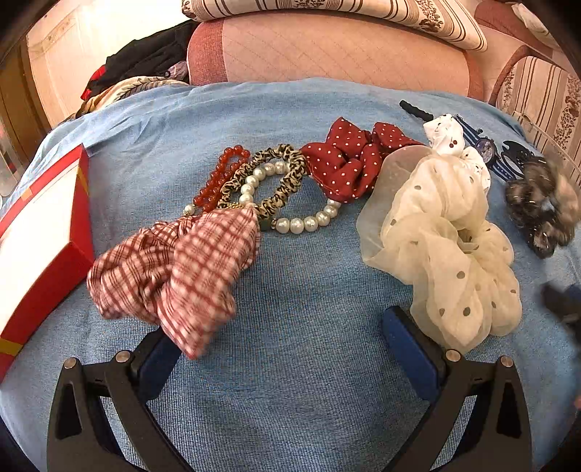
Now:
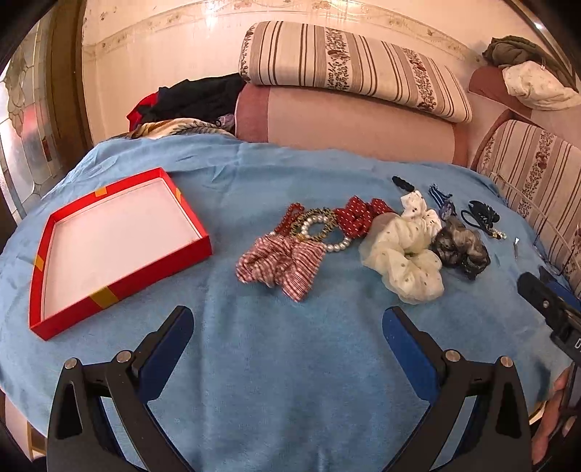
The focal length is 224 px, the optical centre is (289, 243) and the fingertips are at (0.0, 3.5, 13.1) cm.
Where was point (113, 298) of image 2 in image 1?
[15, 345]
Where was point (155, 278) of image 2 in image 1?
[42, 314]
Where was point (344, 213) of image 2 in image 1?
[322, 152]
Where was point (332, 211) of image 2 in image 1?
[298, 151]
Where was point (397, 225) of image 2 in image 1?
[435, 172]
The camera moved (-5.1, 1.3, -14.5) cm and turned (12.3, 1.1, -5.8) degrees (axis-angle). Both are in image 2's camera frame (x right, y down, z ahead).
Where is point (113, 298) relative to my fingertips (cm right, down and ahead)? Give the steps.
In image 1: (15, 345)
Lens distortion: too large to triangulate
Depth: about 17.6 cm
Right of the camera: about -18.4 cm
Down from the camera: about 5.8 cm
From the fingertips = (right, down, depth) - fingertips = (-18.4, 5.8, 17.6) - (0.0, 3.5, 13.1) = (-18.4, 2.3, 4.5) cm
Between the fingers? no
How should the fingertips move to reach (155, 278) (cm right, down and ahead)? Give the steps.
In image 1: (42, 314)
Lens distortion: too large to triangulate
Depth: about 20.6 cm
Right of the camera: about -14.3 cm
Down from the camera: about 3.8 cm
From the fingertips = (right, down, depth) - fingertips = (-14.3, 3.8, 20.6) - (0.0, 3.5, 13.1) = (-14.3, 0.3, 7.5) cm
Between the fingers? no
